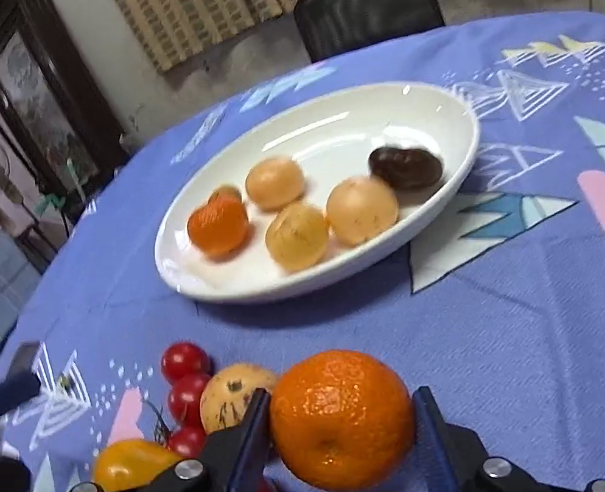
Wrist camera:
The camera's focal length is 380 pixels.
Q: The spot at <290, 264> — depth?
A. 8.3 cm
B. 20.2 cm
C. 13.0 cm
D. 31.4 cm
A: B
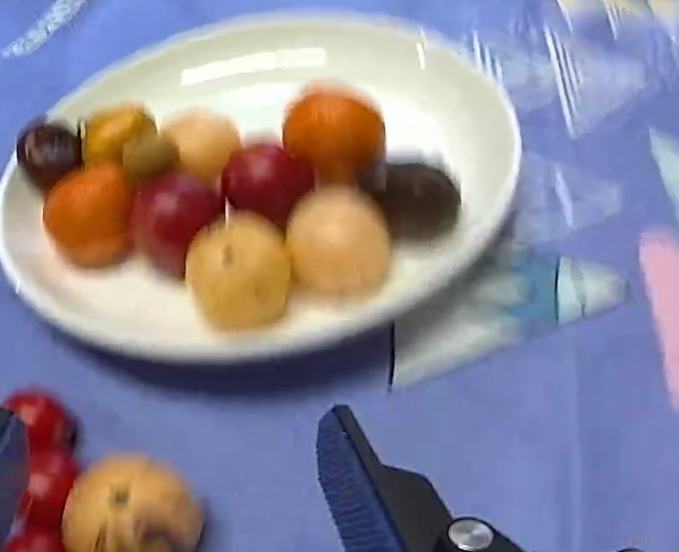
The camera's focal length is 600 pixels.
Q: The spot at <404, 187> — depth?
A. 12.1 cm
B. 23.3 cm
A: B
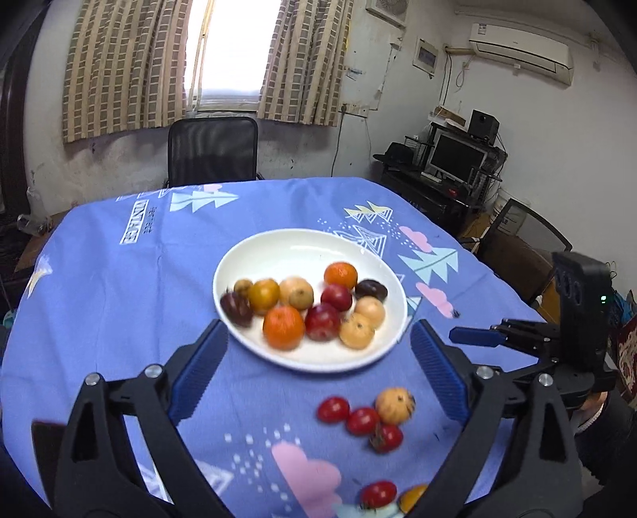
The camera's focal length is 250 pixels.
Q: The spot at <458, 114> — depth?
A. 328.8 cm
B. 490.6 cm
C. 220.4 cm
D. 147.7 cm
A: D
